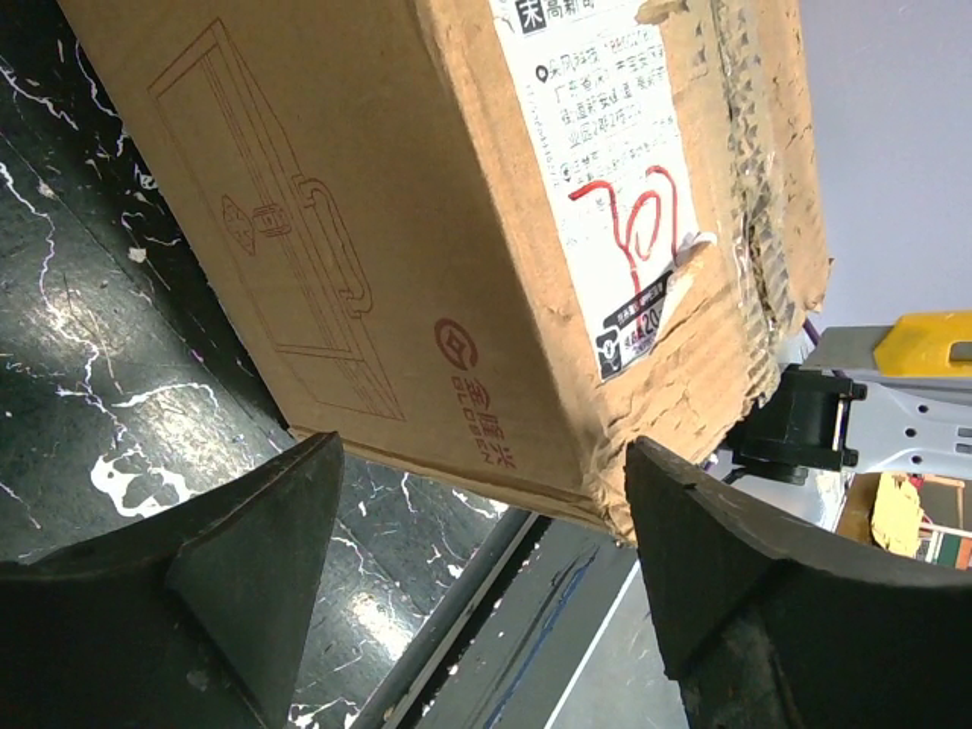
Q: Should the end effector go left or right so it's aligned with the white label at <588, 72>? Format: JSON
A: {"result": "right"}
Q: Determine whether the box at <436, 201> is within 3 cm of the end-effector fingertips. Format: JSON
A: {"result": false}
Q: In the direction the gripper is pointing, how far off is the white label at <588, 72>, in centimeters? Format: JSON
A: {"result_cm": 5.3}
